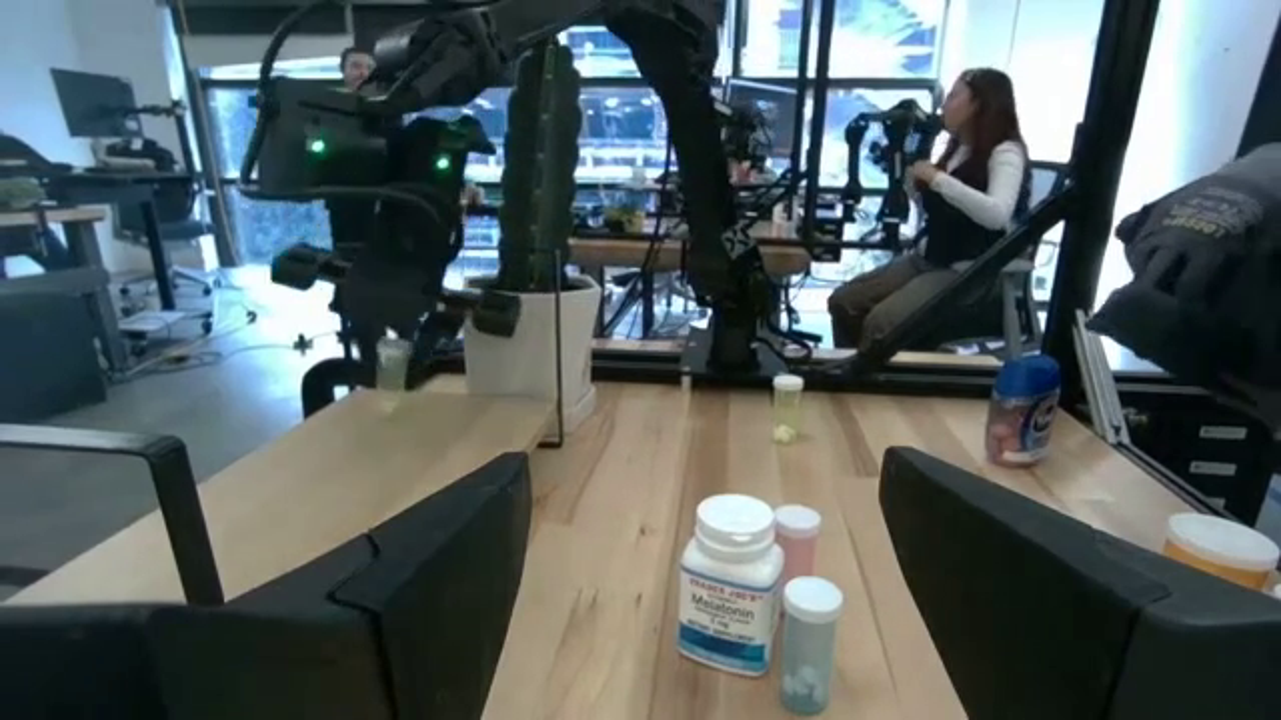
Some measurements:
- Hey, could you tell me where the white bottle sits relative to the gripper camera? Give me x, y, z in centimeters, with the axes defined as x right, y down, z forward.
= [4.1, 9.4, 31.4]
